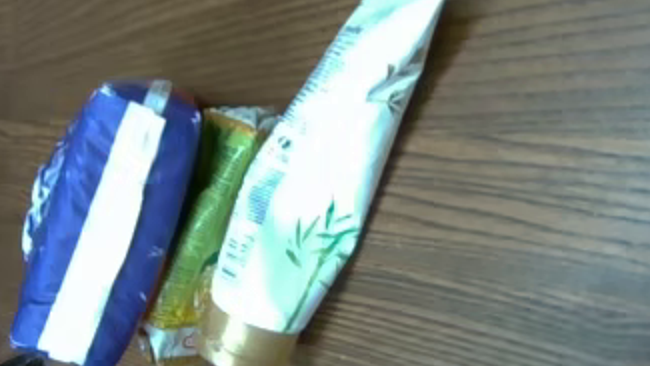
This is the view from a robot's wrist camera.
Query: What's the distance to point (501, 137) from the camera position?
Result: 29.8 centimetres
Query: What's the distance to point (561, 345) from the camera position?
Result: 27.6 centimetres
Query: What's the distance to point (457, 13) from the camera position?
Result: 31.6 centimetres
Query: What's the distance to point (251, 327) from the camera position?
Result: 30.8 centimetres
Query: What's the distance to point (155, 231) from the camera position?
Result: 29.5 centimetres
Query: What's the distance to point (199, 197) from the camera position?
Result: 31.9 centimetres
